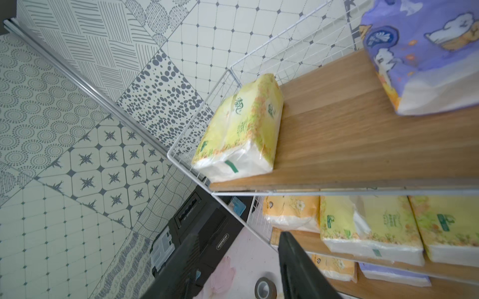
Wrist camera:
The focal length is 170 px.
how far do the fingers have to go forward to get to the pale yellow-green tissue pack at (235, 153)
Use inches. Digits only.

3.1

